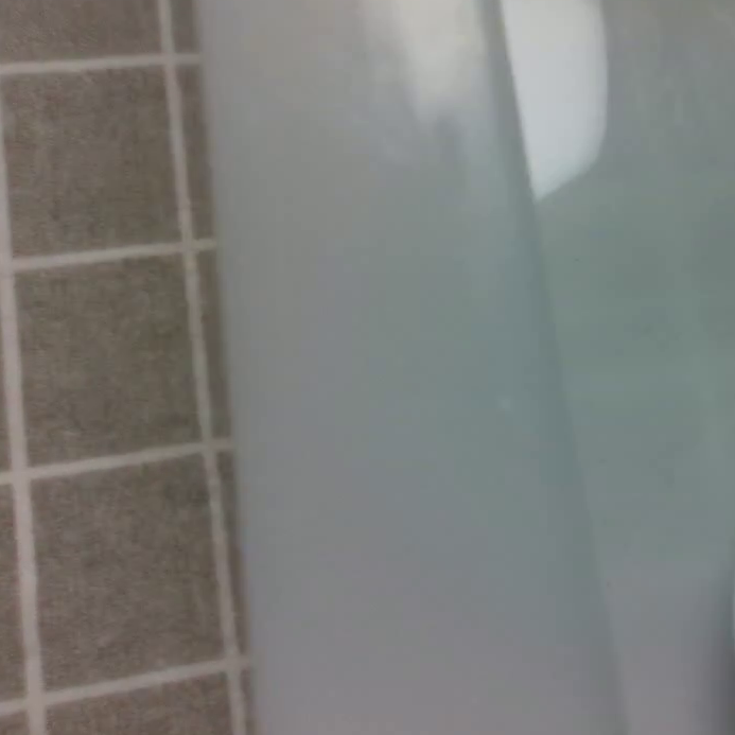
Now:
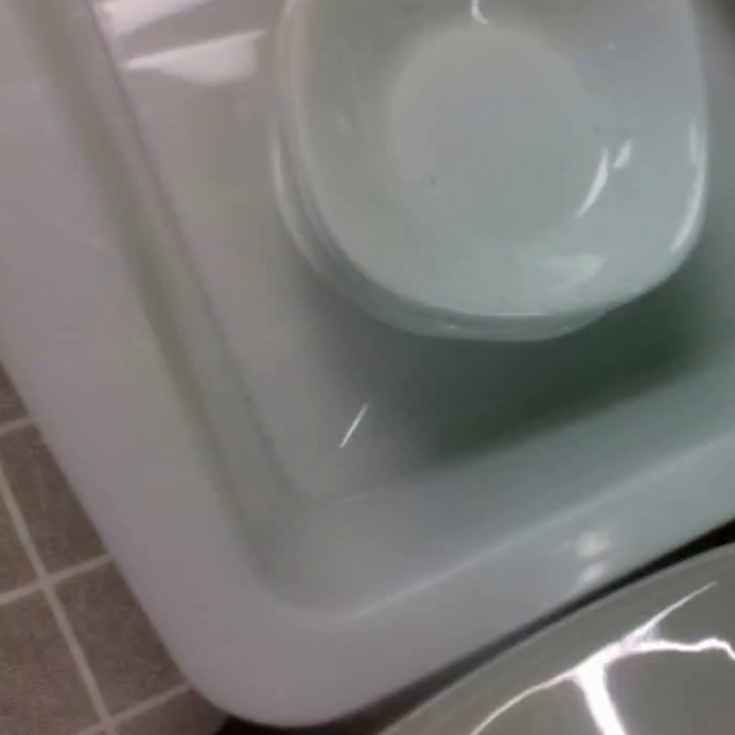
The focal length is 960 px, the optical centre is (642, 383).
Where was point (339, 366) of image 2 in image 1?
out of view
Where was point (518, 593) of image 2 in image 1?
out of view
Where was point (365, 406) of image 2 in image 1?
out of view
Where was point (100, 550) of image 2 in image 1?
out of view
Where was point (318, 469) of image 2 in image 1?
out of view
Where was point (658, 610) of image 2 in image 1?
out of view
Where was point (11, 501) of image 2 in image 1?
out of view
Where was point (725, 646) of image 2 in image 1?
out of view
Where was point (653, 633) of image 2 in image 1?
out of view
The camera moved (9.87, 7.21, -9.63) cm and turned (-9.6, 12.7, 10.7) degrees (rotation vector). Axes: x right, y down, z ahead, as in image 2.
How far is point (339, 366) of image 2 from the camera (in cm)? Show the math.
Match in image 1: out of view, so can't triangulate
Depth by eye ≈ 33.1 cm
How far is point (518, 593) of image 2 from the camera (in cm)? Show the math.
Match in image 1: out of view, so can't triangulate
Depth by eye ≈ 21.1 cm
